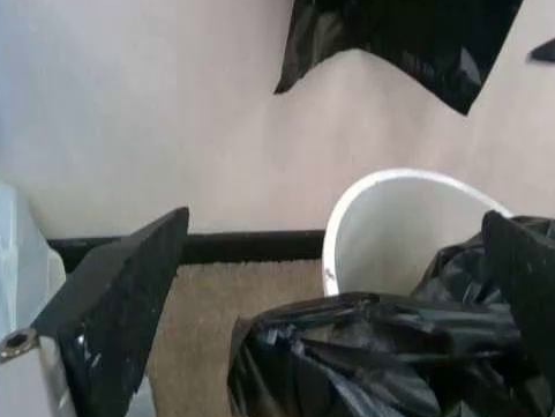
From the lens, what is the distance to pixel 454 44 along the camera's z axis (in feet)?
1.410

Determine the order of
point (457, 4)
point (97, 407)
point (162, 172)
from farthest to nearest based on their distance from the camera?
1. point (162, 172)
2. point (457, 4)
3. point (97, 407)

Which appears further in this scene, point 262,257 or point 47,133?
point 262,257

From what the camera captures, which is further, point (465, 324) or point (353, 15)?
point (353, 15)

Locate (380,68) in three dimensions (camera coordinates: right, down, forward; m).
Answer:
(0.144, -0.145, 0.518)

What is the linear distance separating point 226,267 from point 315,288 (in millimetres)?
158

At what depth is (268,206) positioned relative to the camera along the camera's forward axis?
0.621m

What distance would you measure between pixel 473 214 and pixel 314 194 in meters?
0.261

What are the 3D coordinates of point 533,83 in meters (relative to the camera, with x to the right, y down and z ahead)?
(0.408, -0.149, 0.571)

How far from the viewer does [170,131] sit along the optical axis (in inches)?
20.43

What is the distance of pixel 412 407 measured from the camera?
0.237 meters

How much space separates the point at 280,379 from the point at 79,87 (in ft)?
1.234

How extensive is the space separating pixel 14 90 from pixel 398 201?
45.8cm

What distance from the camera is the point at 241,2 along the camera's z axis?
444 mm

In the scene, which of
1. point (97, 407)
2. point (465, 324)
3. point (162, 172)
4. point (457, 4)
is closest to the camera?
point (97, 407)

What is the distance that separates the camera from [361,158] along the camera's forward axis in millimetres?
600

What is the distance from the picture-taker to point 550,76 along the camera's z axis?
22.42 inches

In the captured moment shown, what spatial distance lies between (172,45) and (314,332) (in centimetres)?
32.6

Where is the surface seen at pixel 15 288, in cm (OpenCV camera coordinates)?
(-28.7, 6.6, 42.9)

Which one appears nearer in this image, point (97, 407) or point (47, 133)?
point (97, 407)

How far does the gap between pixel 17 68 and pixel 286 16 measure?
31.0 cm

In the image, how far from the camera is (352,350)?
9.93 inches

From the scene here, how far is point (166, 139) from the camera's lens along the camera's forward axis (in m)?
0.524
